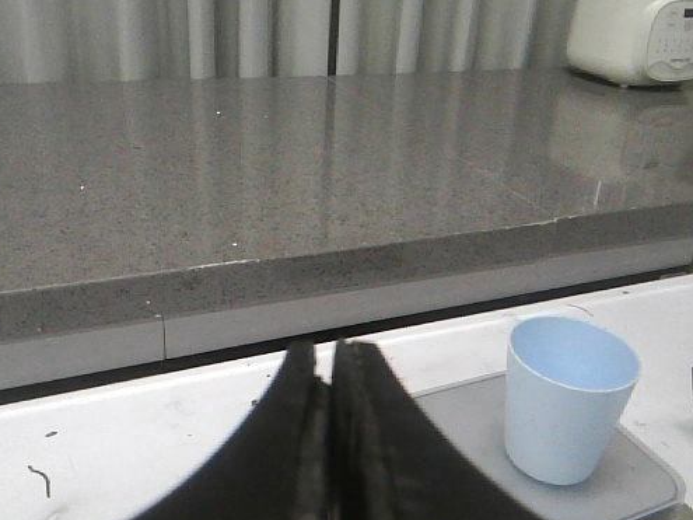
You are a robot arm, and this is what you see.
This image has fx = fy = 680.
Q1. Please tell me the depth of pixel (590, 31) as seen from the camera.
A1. 1.207 m

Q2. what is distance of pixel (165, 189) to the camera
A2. 0.668 m

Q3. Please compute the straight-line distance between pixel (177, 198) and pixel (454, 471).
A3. 0.607 m

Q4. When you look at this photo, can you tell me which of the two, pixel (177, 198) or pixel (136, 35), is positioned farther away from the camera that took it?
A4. Pixel (136, 35)

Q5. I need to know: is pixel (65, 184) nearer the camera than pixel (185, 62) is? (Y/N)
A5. Y

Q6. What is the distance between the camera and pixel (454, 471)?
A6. 0.077 m

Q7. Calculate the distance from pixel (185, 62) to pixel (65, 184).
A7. 0.511 m

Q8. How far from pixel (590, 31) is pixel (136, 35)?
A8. 0.770 m

